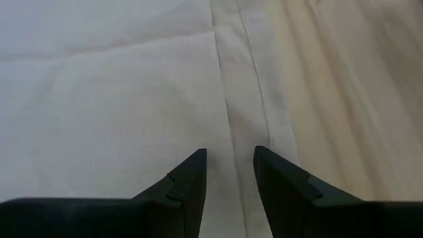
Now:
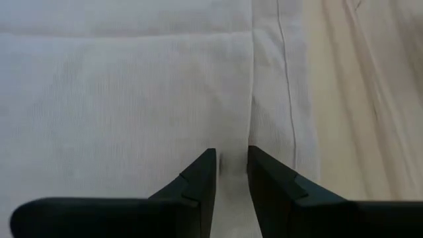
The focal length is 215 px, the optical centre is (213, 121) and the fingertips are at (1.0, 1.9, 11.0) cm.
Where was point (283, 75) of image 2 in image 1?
[252, 69]
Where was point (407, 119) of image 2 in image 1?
[385, 115]
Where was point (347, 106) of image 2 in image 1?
[317, 104]
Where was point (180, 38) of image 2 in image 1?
[146, 46]
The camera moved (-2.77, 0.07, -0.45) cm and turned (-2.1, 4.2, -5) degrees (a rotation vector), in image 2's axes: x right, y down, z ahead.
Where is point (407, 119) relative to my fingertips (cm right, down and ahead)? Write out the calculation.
Match in image 1: (385, 115)
Lens distortion: small
Without the rotation = (385, 115) rotated by (2.1, -4.2, 5) degrees = (361, 121)
Disparity in x = 361 - 407 = -46 px
Pixels from centre = 361 - 213 = 148 px
Depth = (focal length * move right - pixels from centre * move ahead) / disparity = (215 * (-2.77) - 148 * (-0.45)) / (-46) = (-595.55 - (-66.6)) / (-46) = -528.95 / (-46) = 11.5 cm
Right of the camera ≈ 10.6 cm
Down from the camera ≈ -0.1 cm
From the fingertips = (right, down, depth) - fingertips = (10.6, -0.1, 11.5) - (1.0, 1.9, 11.0) = (9.6, -2.0, 0.5) cm
Would closing now pinch that exact spot? no
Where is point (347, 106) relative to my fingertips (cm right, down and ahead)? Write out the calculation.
Match in image 1: (317, 104)
Lens distortion: small
Without the rotation = (317, 104) rotated by (2.1, -4.2, 5) degrees = (300, 105)
Disparity in x = 300 - 347 = -47 px
Pixels from centre = 300 - 213 = 87 px
Depth = (focal length * move right - pixels from centre * move ahead) / disparity = (215 * (-2.77) - 87 * (-0.45)) / (-47) = (-595.55 - (-39.15)) / (-47) = -556.4 / (-47) = 11.8 cm
Right of the camera = (x - centre x) * depth / focal length = (347 - 213) * 11.8 / 215 = 7.4 cm
Down from the camera = (y - centre y) * depth / focal length = (106 - 121) * 11.8 / 215 = -0.8 cm
From the fingertips = (right, down, depth) - fingertips = (7.4, -0.8, 11.8) - (1.0, 1.9, 11.0) = (6.4, -2.7, 0.8) cm
Would closing now pinch that exact spot? no
